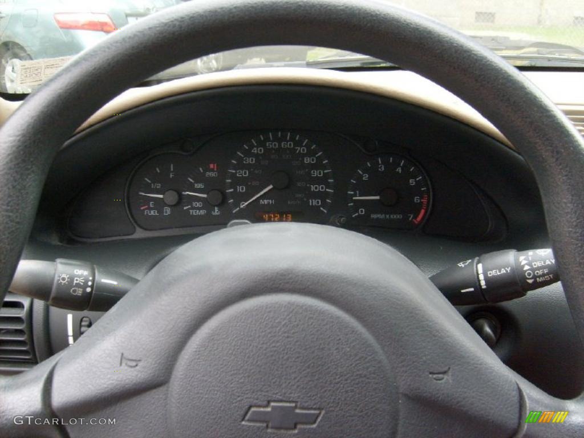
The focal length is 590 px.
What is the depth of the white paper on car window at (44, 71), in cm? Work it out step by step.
Opposite edges: (16, 65), (71, 59)
Actual span ≈ 5.1 cm
Span in pixels = √((71 - 16)² + (65 - 59)²) = 55 px
Distance from the camera = focal length · actual span / span in pixels = 590 · 5.1 / 55 = 54.7 cm
